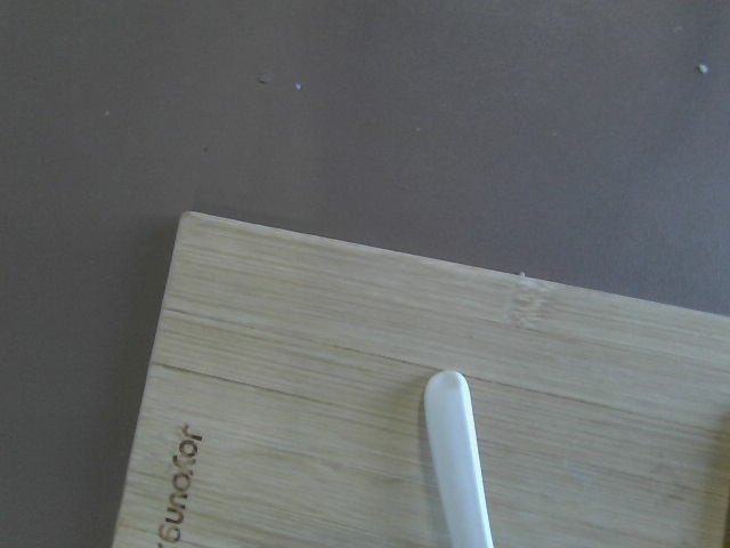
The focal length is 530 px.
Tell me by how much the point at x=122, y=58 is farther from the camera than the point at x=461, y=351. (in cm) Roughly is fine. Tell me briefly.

It's 3 centimeters deeper.

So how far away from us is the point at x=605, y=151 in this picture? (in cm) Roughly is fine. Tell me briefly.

Close to 22 centimeters.

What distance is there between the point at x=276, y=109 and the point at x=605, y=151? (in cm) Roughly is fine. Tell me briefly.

About 14 centimeters.

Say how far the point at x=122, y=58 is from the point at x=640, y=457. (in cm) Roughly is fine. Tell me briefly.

Roughly 27 centimeters in a straight line.

